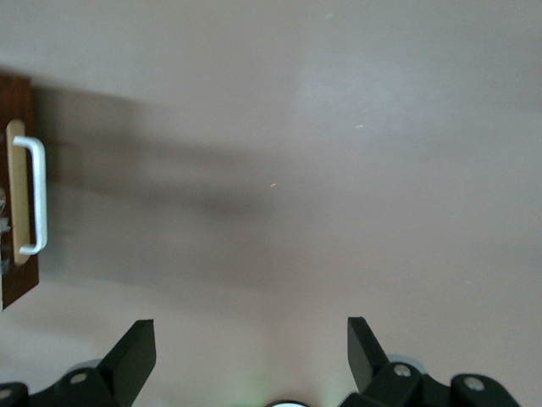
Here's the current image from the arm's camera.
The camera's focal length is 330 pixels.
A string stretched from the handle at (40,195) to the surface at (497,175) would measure 69.5 centimetres.
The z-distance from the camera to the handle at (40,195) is 44.9 centimetres.
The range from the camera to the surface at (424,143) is 52.8 centimetres.
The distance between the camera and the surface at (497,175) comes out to 53.1 centimetres.
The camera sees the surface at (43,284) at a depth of 65.8 centimetres.
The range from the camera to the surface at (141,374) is 13.2 centimetres.
